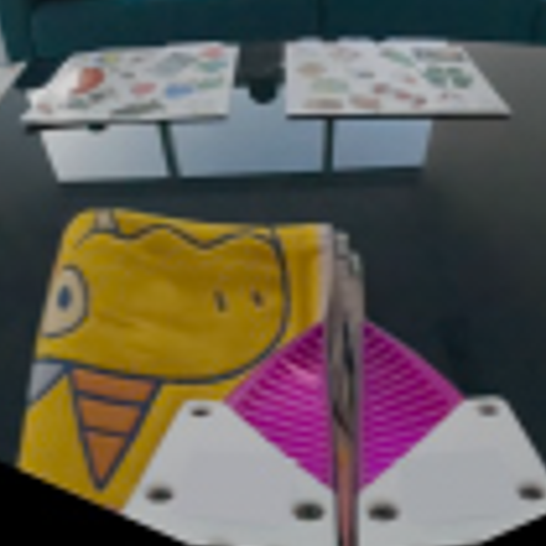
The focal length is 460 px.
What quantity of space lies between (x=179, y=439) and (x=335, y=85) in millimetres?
373

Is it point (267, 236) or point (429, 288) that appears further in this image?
point (429, 288)

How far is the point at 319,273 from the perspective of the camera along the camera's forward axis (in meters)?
0.226

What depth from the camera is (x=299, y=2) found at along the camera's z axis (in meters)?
0.707

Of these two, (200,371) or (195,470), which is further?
(200,371)

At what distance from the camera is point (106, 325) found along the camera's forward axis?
20.0 cm

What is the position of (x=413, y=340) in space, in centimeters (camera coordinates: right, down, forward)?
(7.2, 3.8, 23.4)

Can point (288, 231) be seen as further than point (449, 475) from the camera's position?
Yes

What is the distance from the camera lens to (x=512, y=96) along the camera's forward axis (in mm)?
380

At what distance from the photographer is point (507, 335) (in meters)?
0.229

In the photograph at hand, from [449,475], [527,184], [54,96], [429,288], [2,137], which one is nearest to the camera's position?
[449,475]

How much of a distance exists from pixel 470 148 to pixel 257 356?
0.247 metres

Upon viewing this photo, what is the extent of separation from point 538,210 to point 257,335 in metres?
0.218

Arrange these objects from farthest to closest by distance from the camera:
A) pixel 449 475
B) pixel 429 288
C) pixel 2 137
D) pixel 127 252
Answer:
1. pixel 2 137
2. pixel 429 288
3. pixel 127 252
4. pixel 449 475

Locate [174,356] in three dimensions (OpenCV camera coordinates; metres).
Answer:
(-0.044, 0.039, 0.199)

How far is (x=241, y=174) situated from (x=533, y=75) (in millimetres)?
348

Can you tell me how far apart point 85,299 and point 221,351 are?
0.068 meters

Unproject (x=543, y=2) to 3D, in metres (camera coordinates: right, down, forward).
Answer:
(0.542, -0.516, 0.673)

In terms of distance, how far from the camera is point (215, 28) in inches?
29.01

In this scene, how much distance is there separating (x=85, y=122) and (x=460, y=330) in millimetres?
346

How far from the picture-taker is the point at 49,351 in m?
0.194

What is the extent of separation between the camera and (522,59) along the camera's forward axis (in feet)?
1.408

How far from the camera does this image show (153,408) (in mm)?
183
